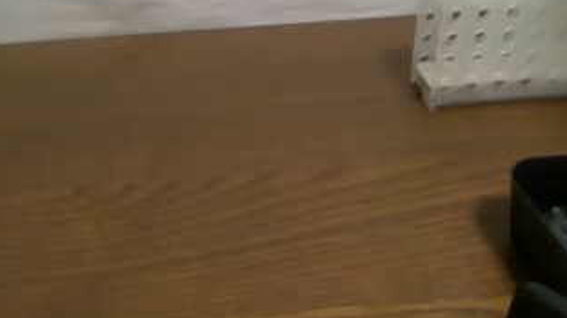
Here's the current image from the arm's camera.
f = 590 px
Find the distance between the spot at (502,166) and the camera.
16.9 in

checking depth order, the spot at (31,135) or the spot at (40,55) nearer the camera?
the spot at (31,135)

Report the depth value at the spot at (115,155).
17.1 in

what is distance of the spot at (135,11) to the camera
23.7 in

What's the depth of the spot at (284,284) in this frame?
13.2 in

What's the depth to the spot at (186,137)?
18.0 in

